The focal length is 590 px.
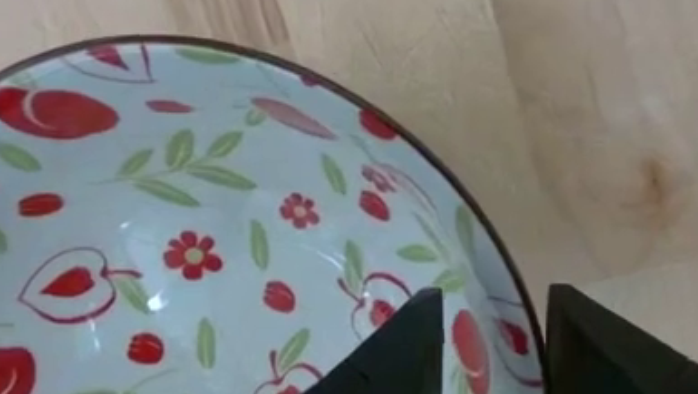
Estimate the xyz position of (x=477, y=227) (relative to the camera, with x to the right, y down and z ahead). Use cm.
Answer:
(2.0, 0.5, 9.0)

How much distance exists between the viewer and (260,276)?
13.0 cm

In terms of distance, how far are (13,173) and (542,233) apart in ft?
0.348

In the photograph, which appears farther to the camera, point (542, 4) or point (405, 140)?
point (542, 4)

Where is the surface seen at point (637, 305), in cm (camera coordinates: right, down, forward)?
(6.9, 2.6, 13.1)

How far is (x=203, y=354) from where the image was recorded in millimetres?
132

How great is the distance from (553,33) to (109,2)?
0.106 meters

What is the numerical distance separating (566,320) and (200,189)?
0.075m

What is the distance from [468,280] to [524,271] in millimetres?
44

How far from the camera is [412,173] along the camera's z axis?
0.300ft

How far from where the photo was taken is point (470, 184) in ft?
0.444

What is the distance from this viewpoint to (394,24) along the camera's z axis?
134 mm

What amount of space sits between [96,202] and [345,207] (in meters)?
0.047

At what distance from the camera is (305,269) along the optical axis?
0.128 m

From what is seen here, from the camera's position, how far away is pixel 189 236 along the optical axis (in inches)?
5.03

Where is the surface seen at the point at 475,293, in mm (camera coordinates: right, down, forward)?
(22, 16, 97)

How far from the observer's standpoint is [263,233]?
0.418 ft

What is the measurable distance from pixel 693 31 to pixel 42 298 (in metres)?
0.143

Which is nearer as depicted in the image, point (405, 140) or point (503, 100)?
point (405, 140)

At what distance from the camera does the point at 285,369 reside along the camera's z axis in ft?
0.430

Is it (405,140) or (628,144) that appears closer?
(405,140)
